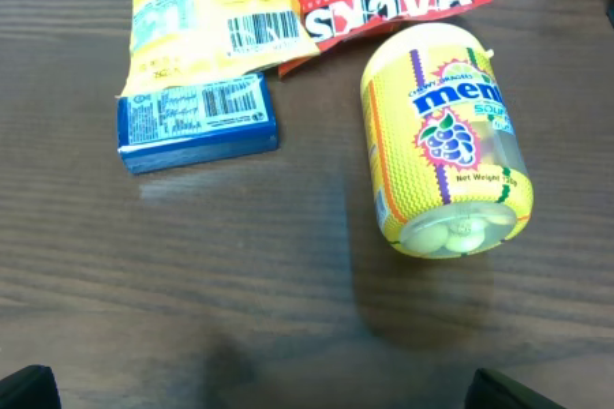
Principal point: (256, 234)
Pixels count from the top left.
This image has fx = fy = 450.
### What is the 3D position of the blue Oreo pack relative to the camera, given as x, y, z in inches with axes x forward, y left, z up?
(8.4, 1.2, 2.1)

